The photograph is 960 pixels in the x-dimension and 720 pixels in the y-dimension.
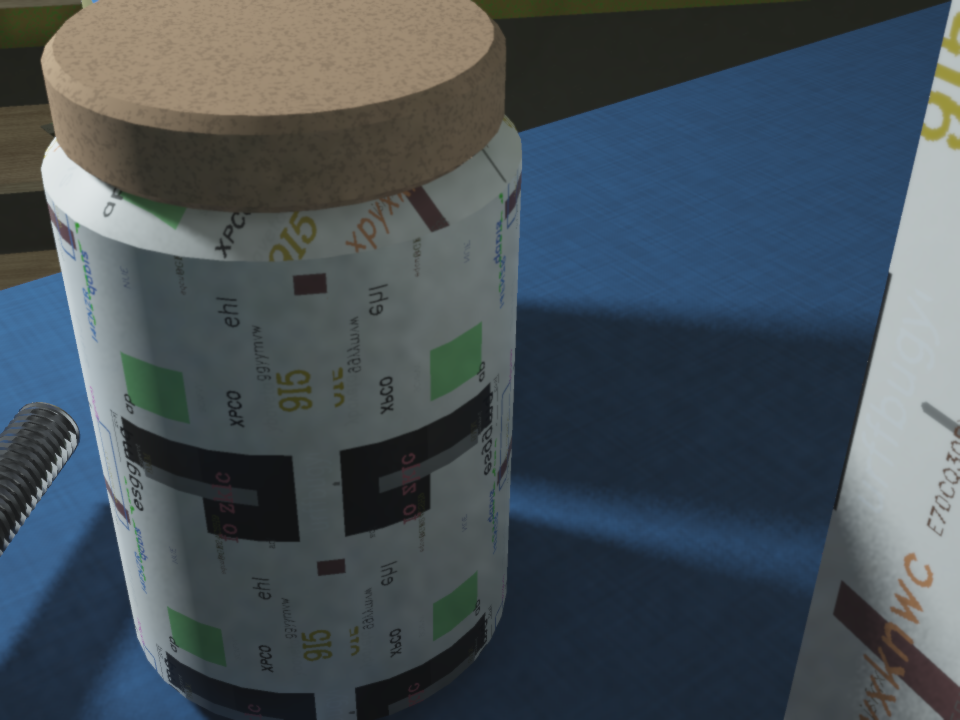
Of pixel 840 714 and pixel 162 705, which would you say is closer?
pixel 840 714

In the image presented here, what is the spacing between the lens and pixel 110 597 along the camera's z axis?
0.27 m

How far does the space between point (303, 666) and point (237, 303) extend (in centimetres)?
7.8

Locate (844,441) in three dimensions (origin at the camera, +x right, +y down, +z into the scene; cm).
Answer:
(9.5, 2.1, 31.7)

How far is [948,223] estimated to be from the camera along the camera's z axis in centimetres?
13.7

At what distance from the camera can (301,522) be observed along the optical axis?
0.20 metres

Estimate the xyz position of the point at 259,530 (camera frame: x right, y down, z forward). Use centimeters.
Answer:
(-3.7, 2.8, 20.3)

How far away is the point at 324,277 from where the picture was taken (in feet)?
0.58

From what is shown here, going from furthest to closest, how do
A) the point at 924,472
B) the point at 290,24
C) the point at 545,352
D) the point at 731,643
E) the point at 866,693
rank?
the point at 545,352, the point at 731,643, the point at 290,24, the point at 866,693, the point at 924,472

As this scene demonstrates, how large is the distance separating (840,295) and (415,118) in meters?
0.24

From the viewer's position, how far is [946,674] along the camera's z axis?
15.7cm

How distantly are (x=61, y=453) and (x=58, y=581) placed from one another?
0.095 ft

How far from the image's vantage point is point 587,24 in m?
3.20

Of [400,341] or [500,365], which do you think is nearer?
[400,341]

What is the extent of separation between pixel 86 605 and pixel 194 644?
2.05 inches

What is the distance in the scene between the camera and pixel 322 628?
216 mm

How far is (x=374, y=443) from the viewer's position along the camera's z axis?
19.7cm
